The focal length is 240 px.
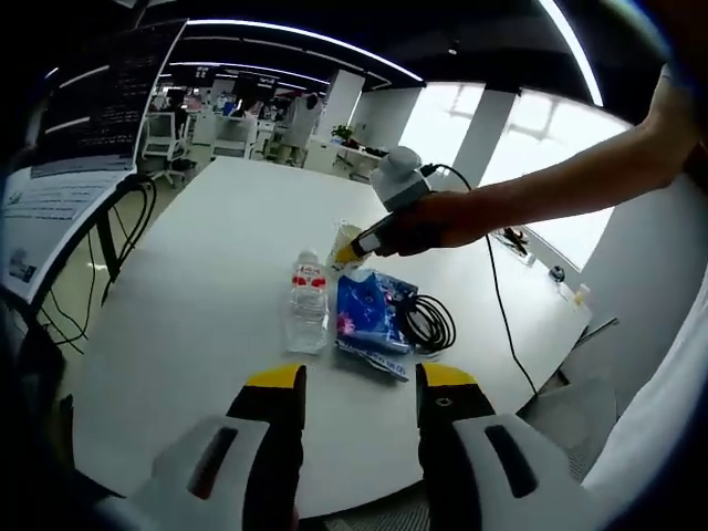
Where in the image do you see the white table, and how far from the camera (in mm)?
(210, 288), 288 mm

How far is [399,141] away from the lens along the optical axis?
449.6 cm

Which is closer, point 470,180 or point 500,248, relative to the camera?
point 500,248

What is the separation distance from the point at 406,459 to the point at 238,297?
0.989 ft

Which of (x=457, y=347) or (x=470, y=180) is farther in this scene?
(x=470, y=180)

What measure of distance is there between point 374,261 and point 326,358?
0.942 feet

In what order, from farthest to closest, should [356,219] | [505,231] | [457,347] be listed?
[505,231] > [356,219] > [457,347]

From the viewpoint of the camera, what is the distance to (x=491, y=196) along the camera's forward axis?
23.5cm

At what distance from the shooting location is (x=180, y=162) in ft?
6.925

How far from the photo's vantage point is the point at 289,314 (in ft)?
0.897

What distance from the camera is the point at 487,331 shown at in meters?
0.439

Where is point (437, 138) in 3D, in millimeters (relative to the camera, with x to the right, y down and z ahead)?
(1356, -2207, 3563)

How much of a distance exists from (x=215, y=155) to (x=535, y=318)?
2.967 metres

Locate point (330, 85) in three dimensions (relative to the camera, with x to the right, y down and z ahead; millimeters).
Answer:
(-786, -4520, 4646)

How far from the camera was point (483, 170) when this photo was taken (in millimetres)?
2690

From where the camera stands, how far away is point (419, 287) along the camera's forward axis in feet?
1.631

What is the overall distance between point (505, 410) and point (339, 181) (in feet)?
3.475

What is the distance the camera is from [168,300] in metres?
0.235
